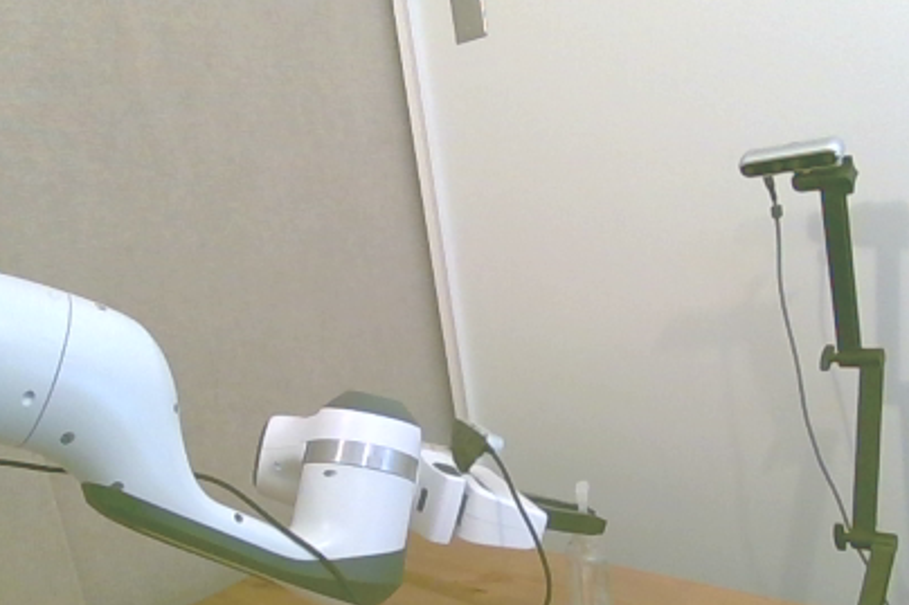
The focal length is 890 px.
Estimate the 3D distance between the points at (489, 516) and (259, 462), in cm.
20.8
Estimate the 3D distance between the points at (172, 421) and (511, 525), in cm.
32.7
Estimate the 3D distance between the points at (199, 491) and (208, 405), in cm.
5.8
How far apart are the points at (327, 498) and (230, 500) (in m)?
0.101
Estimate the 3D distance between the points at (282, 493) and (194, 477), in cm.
20.5
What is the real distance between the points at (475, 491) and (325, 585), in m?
0.169
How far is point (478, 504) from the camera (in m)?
0.793
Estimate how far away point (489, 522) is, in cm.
79.3
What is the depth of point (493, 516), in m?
0.793
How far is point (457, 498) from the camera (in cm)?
79.0
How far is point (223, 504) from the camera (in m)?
0.615
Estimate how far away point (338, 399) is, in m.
0.746
